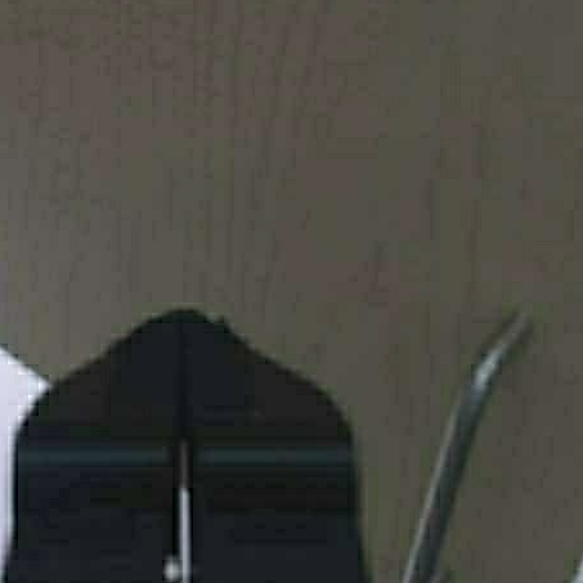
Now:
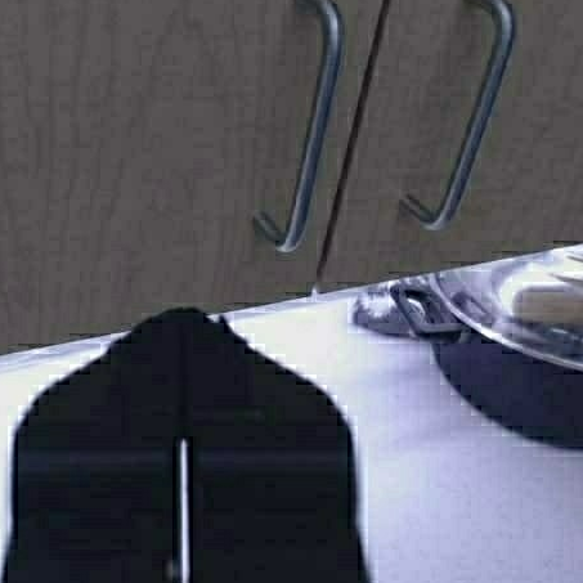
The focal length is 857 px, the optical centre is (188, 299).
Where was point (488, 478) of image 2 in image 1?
out of view
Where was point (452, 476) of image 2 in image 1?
out of view
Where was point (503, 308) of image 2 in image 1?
out of view
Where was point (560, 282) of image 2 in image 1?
out of view
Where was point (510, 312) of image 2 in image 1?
out of view
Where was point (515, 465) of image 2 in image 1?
out of view
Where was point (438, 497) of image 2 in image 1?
out of view
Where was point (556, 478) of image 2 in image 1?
out of view
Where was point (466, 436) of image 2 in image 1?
out of view
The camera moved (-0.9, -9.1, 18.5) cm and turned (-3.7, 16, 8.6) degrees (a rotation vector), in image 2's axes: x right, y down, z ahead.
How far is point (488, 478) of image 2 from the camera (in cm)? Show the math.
Same point in image 1: out of view, so can't triangulate
Depth ~ 77.1 cm
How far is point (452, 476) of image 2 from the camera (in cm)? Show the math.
Same point in image 1: out of view, so can't triangulate
Depth ~ 76.9 cm
